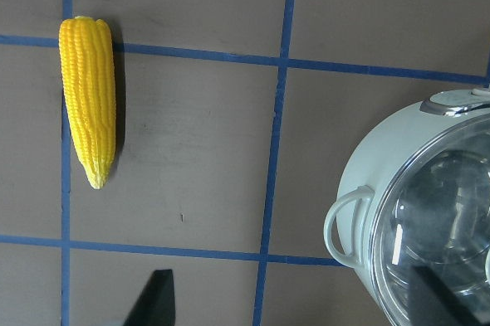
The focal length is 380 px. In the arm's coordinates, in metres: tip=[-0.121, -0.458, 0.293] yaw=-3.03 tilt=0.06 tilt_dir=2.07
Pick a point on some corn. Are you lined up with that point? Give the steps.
Corn: pixel (85, 40)
Going straight down, the gripper lands at: (263, 148)
Error right in the picture ≈ -0.178 m
Error up in the picture ≈ 0.122 m
Picture right, in the arm's axes = (cos(yaw), sin(yaw)) = (cos(-3.03), sin(-3.03)) = (-0.994, -0.111)
Picture up, in the arm's axes = (-sin(yaw), cos(yaw)) = (0.111, -0.994)
Move = error right × picture right + error up × picture up = -0.178 × (-0.994, -0.111) + 0.122 × (0.111, -0.994) = (0.190, -0.102) m
New position = tip + move = (-0.121, -0.458) + (0.190, -0.102) = (0.069, -0.560) m
Distance to move = √(0.190² + (-0.102)²) = 0.216 m
Lined up (within 0.02 m)? 0.216 ≥ 0.02, so no
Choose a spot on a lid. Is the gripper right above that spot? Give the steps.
Lid: pixel (448, 214)
Going straight down, the gripper lands at: (263, 148)
Error right in the picture ≈ 0.204 m
Error up in the picture ≈ -0.069 m
Picture right, in the arm's axes = (cos(yaw), sin(yaw)) = (cos(-3.03), sin(-3.03)) = (-0.994, -0.111)
Picture up, in the arm's axes = (-sin(yaw), cos(yaw)) = (0.111, -0.994)
Move = error right × picture right + error up × picture up = 0.204 × (-0.994, -0.111) + (-0.069) × (0.111, -0.994) = (-0.210, 0.046) m
New position = tip + move = (-0.121, -0.458) + (-0.210, 0.046) = (-0.331, -0.412) m
Distance to move = √((-0.210)² + 0.046²) = 0.215 m
Lined up (within 0.02 m)? 0.215 ≥ 0.02, so no
